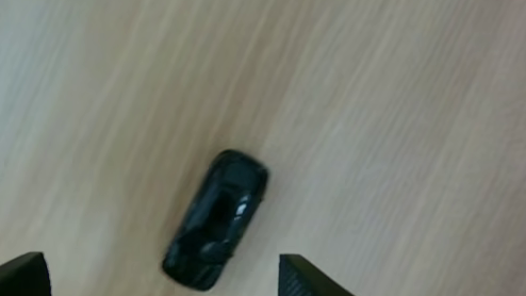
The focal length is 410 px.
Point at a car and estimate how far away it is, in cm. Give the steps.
Position in the image: (216, 219)
Opposite edges: (183, 285), (249, 156)
Apparent size = sqrt((249 - 183)^2 + (285 - 156)^2) = 145 px
Actual size ≈ 6.7 cm
Distance = focal length * actual size / apparent size = 410 * 6.7 / 145 = 18.9 cm
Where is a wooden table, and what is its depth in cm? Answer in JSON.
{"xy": [379, 56], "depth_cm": 19.9}
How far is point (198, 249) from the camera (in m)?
0.186
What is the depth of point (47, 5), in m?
0.190
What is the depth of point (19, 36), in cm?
19.1
